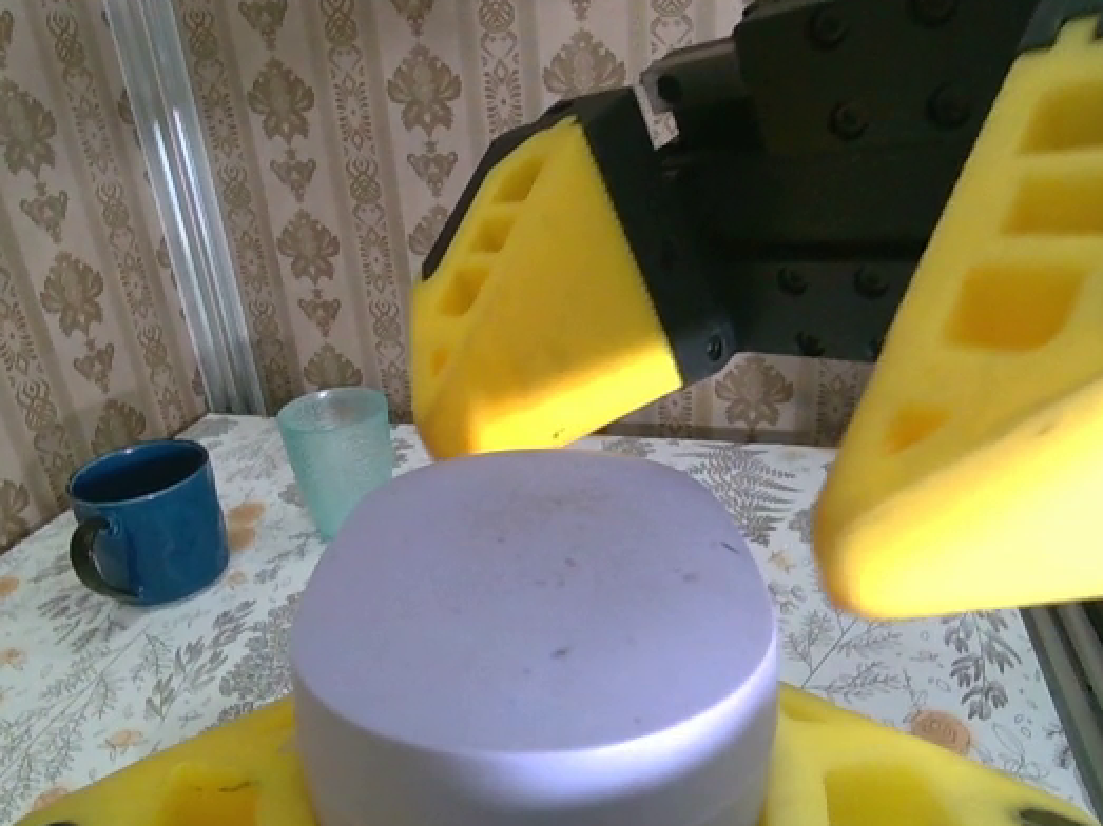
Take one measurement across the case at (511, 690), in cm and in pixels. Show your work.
Actual size ≈ 3.5 cm
Edges: (294, 690), (779, 690)
Size in the image = 779 - 294 = 485 px
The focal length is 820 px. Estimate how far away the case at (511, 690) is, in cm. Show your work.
Depth = focal length × actual size / size in the image = 820 × 3.5 / 485 = 5.9 cm
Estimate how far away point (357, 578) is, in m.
0.07
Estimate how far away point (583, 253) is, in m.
0.14
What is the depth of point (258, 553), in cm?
59.8
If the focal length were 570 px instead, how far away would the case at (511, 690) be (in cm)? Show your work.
Depth = focal length × actual size / size in the image = 570 × 3.5 / 485 = 4.1 cm
